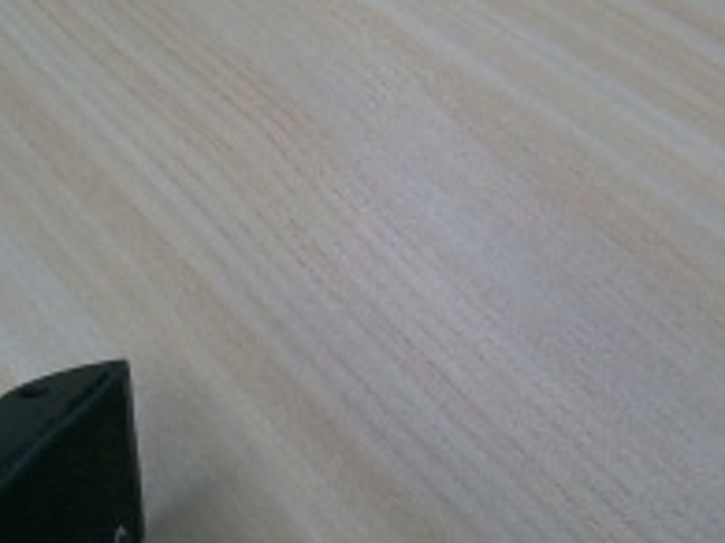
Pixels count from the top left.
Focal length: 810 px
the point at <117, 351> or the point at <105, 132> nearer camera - the point at <117, 351>
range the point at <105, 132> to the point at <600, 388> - 8.6 cm
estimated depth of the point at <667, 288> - 11.1 cm
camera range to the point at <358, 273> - 11.6 cm
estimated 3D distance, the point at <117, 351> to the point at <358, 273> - 3.5 cm
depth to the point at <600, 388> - 10.3 cm
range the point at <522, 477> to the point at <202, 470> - 4.0 cm
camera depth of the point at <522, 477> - 9.8 cm
